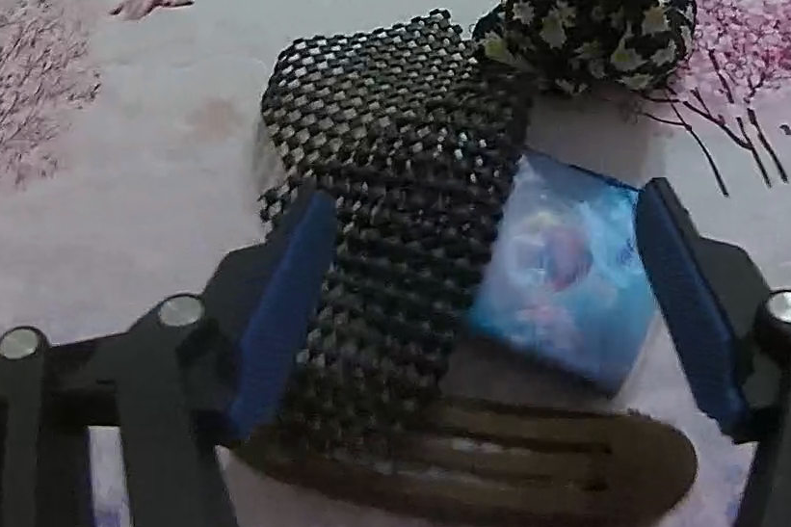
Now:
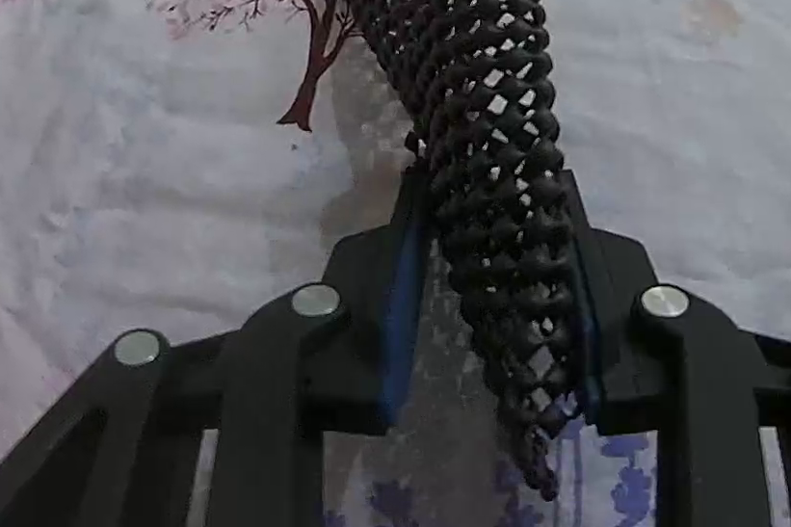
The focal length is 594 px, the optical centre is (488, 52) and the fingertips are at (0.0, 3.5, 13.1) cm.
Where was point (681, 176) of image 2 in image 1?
[126, 277]
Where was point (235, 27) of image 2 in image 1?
out of view
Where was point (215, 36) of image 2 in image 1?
out of view
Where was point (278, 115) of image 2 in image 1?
out of view
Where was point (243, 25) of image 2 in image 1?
out of view
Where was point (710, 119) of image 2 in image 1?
[169, 226]
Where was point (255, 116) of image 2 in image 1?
out of view
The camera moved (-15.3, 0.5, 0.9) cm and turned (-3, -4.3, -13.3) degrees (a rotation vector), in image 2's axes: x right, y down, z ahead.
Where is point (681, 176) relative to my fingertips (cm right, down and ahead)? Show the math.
Same point in image 1: (126, 277)
Lens distortion: too large to triangulate
Depth ≈ 14.2 cm
Right of the camera ≈ 4.9 cm
Down from the camera ≈ 3.1 cm
From the fingertips = (right, down, depth) − fingertips = (4.9, 3.1, 14.2) − (0.0, 3.5, 13.1) = (4.9, -0.4, 1.1) cm
If I closed now, would that point be between the fingertips? maybe
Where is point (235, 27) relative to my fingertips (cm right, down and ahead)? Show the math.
Same point in image 1: out of view, so can't triangulate
Depth ≈ 15.2 cm
Right of the camera ≈ -6.9 cm
Down from the camera ≈ -0.7 cm
From the fingertips = (right, down, depth) − fingertips = (-6.9, -0.7, 15.2) − (0.0, 3.5, 13.1) = (-6.9, -4.2, 2.1) cm
If I closed now, would that point be between the fingertips? no
